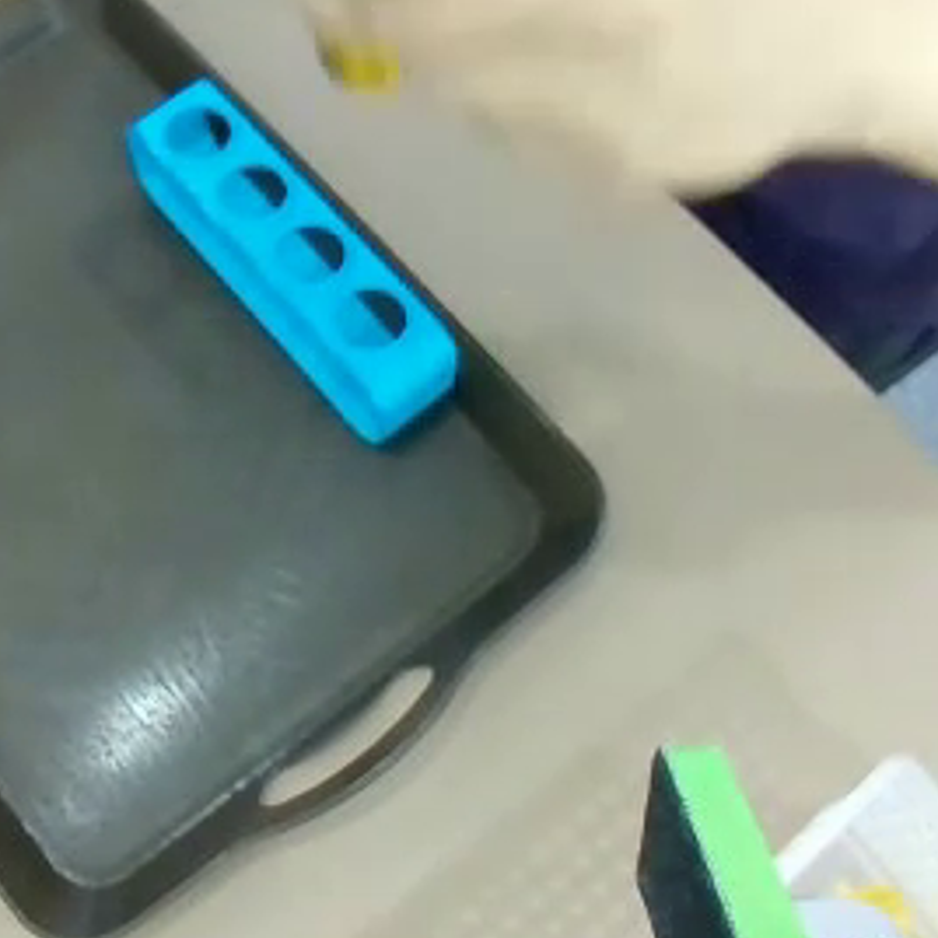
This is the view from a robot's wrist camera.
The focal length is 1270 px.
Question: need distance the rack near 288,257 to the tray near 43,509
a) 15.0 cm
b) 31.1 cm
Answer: a

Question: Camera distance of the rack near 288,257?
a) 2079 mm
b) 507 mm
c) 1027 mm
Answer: b

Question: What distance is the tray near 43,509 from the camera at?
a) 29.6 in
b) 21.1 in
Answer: b

